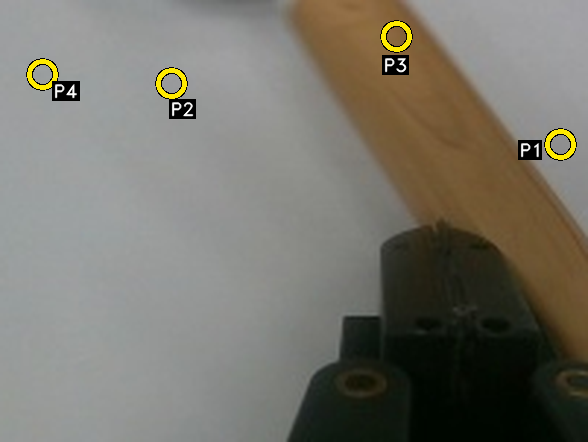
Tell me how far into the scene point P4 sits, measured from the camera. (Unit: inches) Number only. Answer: 5.6
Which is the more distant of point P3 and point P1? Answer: point P1
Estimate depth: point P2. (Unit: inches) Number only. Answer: 5.4
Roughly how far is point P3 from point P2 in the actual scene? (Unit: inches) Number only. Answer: 2.3
